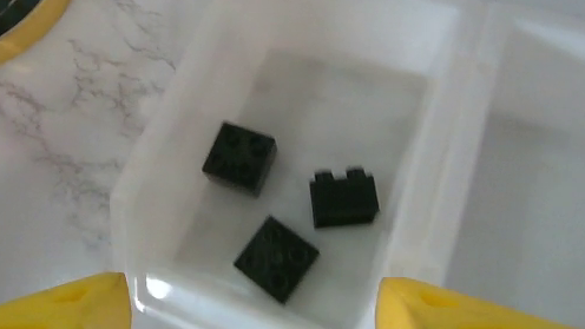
1. Would the square black lego @ 276,258 be close enough for the gripper fingertips to reach if they can move at most 29 cm in a straight line?
yes
2. right or left: the square black brick @ 343,202 position relative to gripper in the photo?
right
3. Quick one: in the image, is the square black brick @ 343,202 down or up from the square black lego @ 276,258?
up
